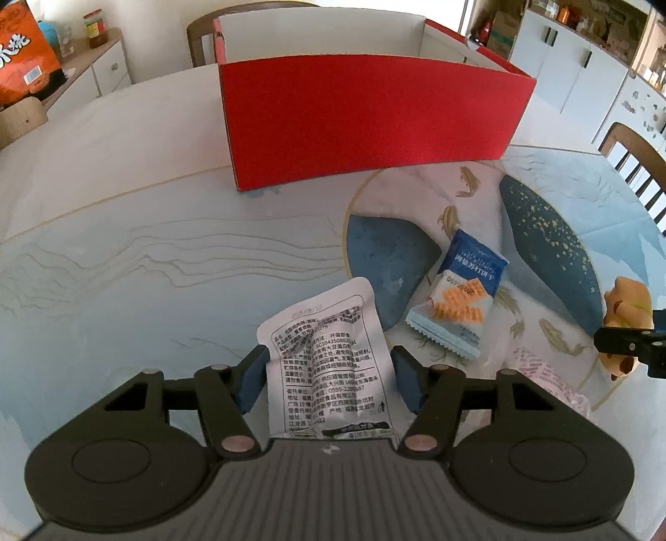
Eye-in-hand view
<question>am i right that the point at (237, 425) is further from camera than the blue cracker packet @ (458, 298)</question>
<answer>nope</answer>
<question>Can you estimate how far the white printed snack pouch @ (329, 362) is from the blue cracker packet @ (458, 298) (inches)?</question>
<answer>approx. 3.6 inches</answer>
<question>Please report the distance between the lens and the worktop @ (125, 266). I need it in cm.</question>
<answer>approx. 19.0 centimetres</answer>
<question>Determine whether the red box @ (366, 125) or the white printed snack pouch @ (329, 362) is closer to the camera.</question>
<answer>the white printed snack pouch</answer>
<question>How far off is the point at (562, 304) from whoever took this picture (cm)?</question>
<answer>approx. 19.5 centimetres</answer>
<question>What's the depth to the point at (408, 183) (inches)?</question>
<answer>approx. 9.8 inches</answer>
